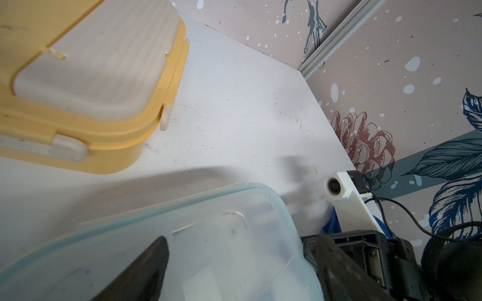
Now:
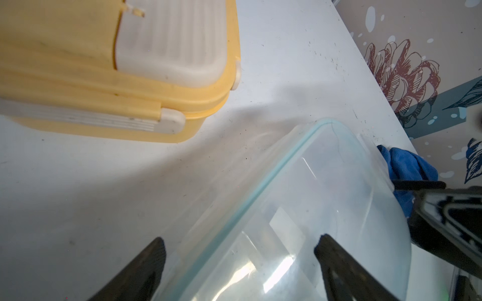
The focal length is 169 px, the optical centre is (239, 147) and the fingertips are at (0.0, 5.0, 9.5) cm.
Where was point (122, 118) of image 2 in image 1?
[10, 138]
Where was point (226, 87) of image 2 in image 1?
[140, 125]
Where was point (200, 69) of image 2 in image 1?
[106, 105]
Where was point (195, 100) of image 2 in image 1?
[96, 131]
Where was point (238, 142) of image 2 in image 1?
[177, 182]
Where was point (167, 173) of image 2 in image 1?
[78, 205]
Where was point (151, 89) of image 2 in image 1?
[48, 116]
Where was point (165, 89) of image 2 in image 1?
[65, 118]
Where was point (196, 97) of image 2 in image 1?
[98, 129]
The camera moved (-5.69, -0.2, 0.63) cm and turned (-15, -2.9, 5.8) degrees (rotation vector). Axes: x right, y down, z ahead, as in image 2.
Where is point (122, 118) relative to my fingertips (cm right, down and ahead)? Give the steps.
In image 1: (10, 138)
Lens distortion: small
With the camera's turn undone = (10, 138) rotated by (15, 2.9, -5.8) degrees = (25, 117)
Shift in x = 25 − 122 = -97 px
Pixels from centre = 25 − 239 = -214 px
Depth = (focal length × move right − pixels from centre × move ahead) / shift = (169 × (-5.69) − (-214) × 0.63) / (-97) = (-961.61 − (-134.82)) / (-97) = -826.79 / (-97) = 8.5 cm
Right of the camera ≈ -6.0 cm
Down from the camera ≈ -1.3 cm
Offset = (right, down, depth) − fingertips = (-6.0, -1.3, 8.5) − (0.0, 5.0, 9.5) = (-6.0, -6.3, -1.0) cm
Would closing now pinch that exact spot? no
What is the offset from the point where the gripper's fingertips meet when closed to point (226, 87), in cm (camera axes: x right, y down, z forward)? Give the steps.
In image 1: (140, 125)
Lens distortion: small
With the camera's turn undone = (140, 125) rotated by (15, 2.9, -5.8) degrees = (141, 89)
Shift in x = 141 − 226 = -85 px
Pixels from centre = 141 − 239 = -98 px
Depth = (focal length × move right − pixels from centre × move ahead) / shift = (169 × (-5.69) − (-98) × 0.63) / (-85) = (-961.61 − (-61.74)) / (-85) = -899.87 / (-85) = 10.6 cm
Right of the camera ≈ -0.9 cm
Down from the camera ≈ -3.5 cm
Offset = (right, down, depth) − fingertips = (-0.9, -3.5, 10.6) − (0.0, 5.0, 9.5) = (-0.9, -8.5, 1.1) cm
Would closing now pinch that exact spot? no
